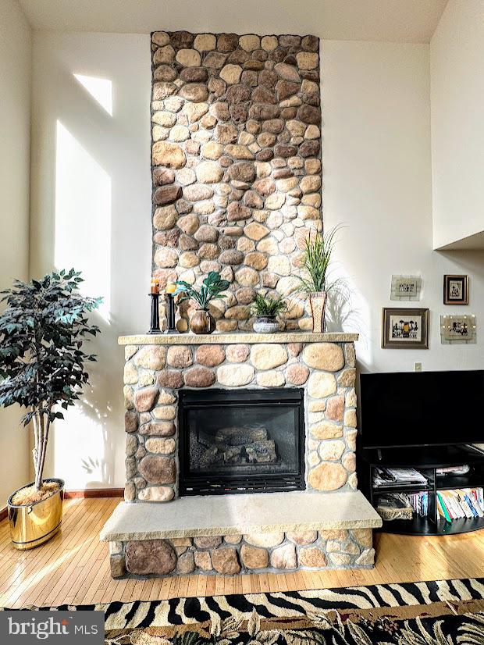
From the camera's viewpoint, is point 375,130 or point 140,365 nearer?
point 140,365

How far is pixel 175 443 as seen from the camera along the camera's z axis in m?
2.30

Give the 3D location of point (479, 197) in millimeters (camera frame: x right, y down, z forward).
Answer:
(1614, -845, 2436)

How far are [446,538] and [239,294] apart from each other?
7.17ft

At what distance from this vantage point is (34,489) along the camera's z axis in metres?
2.40

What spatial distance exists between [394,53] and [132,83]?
2170 mm

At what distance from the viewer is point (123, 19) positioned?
2.78m

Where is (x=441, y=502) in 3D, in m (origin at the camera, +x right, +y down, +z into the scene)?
(1.42, 1.28, 2.55)

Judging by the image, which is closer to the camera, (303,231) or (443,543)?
(443,543)

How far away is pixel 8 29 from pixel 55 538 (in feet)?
11.6

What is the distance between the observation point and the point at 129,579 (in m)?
1.96

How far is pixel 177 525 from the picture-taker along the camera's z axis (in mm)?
2000

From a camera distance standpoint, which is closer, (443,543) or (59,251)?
(443,543)

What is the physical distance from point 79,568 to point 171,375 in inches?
46.7

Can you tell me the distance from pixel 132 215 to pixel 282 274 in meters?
1.28

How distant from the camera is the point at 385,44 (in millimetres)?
2973

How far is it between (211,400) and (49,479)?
133 cm

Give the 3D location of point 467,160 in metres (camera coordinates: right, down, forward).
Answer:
(1.60, -1.15, 2.55)

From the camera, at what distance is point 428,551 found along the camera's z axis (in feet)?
7.24

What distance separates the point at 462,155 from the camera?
8.55ft

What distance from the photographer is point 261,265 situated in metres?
2.86
